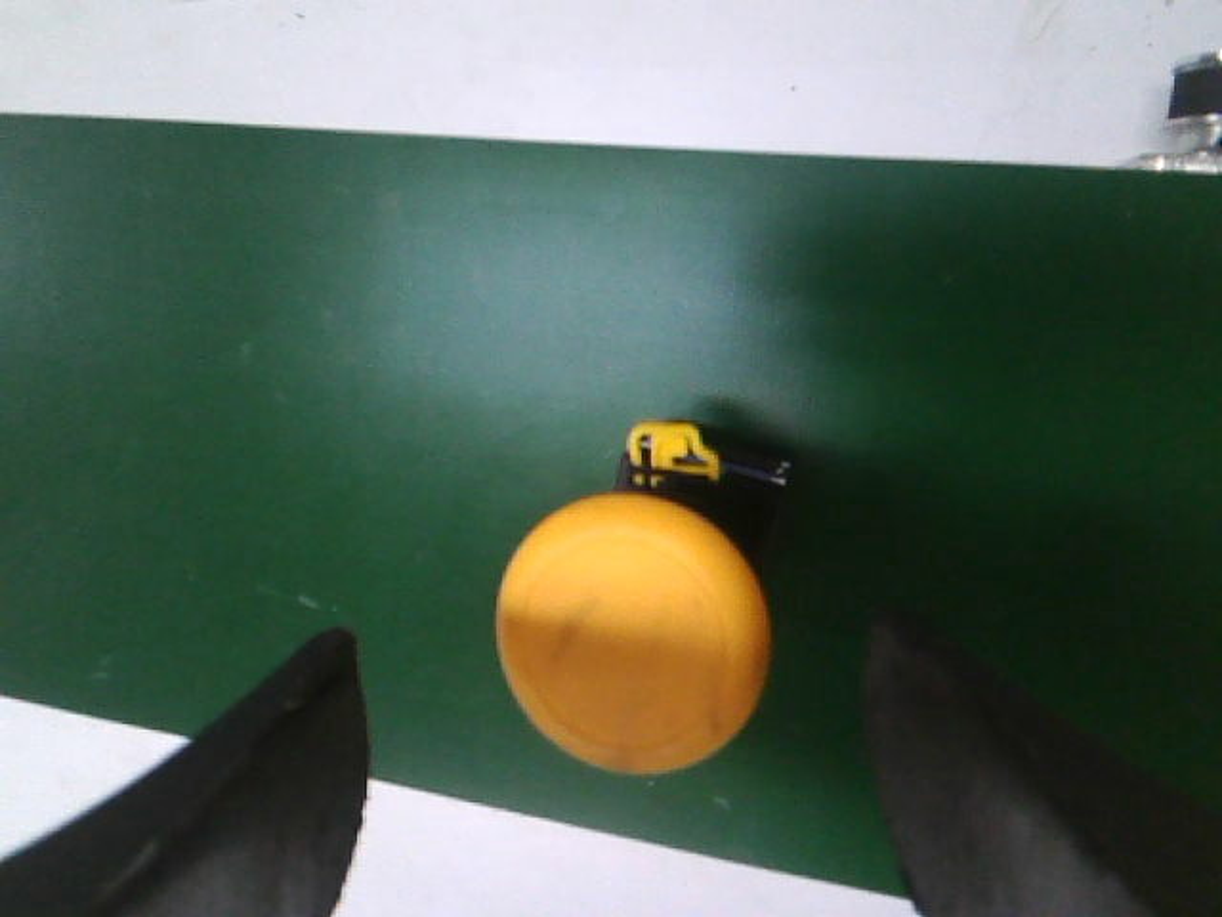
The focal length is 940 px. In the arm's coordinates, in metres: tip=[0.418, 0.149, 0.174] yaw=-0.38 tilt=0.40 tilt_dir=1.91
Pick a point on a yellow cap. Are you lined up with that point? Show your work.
Yellow cap: at (634, 640)
Where the gripper would land: (651, 666)
Offset right in the picture ≈ -0.002 m
Offset up in the picture ≈ 0.003 m
Picture right, in the arm's axes = (cos(yaw), sin(yaw)) = (cos(-0.38), sin(-0.38)) = (0.929, -0.371)
Picture up, in the arm's axes = (-sin(yaw), cos(yaw)) = (0.371, 0.929)
Move = offset right * picture right + offset up * picture up = -0.002 * (0.929, -0.371) + 0.003 * (0.371, 0.929) = (-0.001, 0.004) m
Target = tip + move = (0.418, 0.149) + (-0.001, 0.004) = (0.417, 0.153) m
Distance to move = sqrt((-0.001)^2 + 0.004^2) = 0.004 m
Lined up (within 0.02 m)? 0.004 < 0.02, so yes
